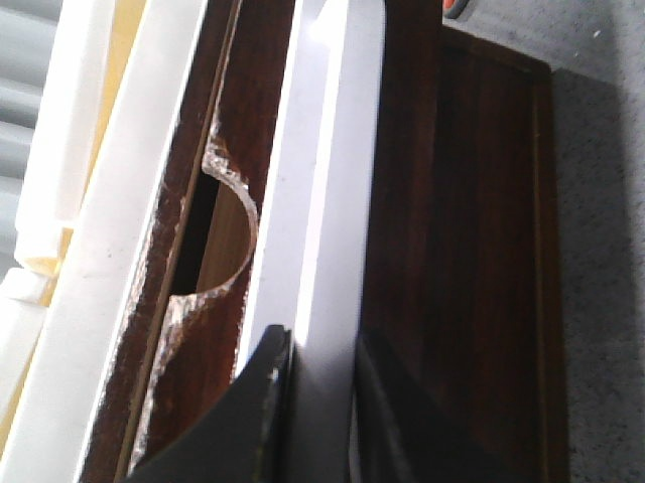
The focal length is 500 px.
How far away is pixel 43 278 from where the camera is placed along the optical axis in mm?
205

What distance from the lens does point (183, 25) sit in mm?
248

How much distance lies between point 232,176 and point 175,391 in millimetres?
65

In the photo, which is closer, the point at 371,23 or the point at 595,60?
the point at 371,23

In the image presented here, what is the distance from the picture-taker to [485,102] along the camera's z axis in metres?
0.276

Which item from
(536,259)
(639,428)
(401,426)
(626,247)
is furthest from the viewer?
(536,259)

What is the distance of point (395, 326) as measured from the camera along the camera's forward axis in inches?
6.06

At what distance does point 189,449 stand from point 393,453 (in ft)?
0.090

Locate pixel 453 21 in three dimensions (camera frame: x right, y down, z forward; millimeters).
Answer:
(126, -193, 484)

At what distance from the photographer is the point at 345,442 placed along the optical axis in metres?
0.097

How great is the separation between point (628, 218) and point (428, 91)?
5.07 inches

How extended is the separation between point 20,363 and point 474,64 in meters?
0.263

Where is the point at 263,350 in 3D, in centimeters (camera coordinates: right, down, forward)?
(-1.2, 2.6, 9.8)

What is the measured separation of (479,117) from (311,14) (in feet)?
0.479

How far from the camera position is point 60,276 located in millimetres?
203

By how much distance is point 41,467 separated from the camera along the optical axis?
183 millimetres

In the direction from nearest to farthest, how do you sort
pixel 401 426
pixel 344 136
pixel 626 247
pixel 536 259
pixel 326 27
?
pixel 401 426 → pixel 344 136 → pixel 326 27 → pixel 626 247 → pixel 536 259

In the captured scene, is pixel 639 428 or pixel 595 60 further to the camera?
pixel 595 60

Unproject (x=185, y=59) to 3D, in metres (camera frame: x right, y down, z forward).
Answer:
(-0.067, -0.079, 0.244)

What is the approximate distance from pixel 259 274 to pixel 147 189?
4.24 inches

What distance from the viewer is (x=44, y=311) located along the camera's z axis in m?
0.199

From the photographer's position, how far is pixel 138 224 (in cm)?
21.6

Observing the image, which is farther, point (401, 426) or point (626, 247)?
point (626, 247)
